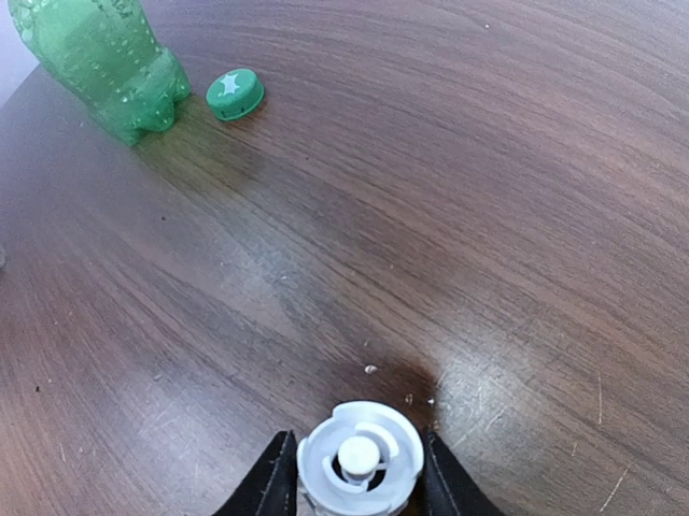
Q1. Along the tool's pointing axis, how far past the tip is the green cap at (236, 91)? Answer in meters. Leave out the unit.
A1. 0.123

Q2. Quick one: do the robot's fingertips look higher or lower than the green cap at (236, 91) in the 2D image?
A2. lower

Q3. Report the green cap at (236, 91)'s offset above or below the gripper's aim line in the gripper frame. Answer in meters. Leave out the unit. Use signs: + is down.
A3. -0.096

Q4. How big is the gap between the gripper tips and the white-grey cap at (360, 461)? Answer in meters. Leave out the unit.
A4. 0.015

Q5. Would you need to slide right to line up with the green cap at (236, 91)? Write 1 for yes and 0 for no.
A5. 0

